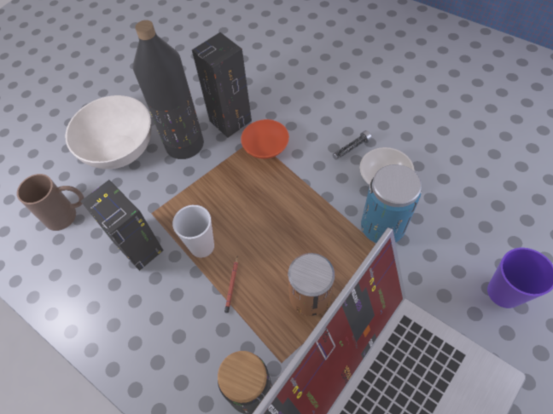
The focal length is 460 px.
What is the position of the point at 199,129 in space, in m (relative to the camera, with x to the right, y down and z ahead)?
(-0.164, -0.166, 0.978)

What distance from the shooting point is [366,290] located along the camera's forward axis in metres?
0.676

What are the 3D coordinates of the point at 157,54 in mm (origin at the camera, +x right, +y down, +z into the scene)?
(-203, -261, 784)

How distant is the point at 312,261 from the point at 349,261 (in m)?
0.140

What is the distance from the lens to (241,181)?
968 mm

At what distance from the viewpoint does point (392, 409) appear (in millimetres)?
724

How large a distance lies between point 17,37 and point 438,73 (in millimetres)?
1104

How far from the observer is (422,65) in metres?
1.112

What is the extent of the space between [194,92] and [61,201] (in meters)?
0.409

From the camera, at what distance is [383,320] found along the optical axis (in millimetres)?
769

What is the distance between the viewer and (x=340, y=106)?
106.0 cm

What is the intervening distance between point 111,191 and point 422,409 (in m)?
0.613

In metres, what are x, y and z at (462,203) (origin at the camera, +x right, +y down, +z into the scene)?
(0.359, -0.007, 0.919)

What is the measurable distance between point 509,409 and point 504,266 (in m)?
0.225

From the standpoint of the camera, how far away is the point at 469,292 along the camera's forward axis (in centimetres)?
82.8

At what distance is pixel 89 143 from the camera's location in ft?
3.325

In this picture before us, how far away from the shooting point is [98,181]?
0.985 m
